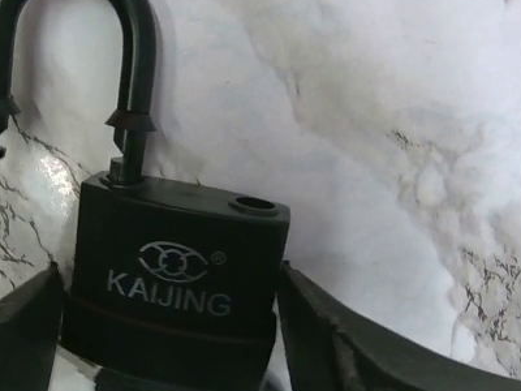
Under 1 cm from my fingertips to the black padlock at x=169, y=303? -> no
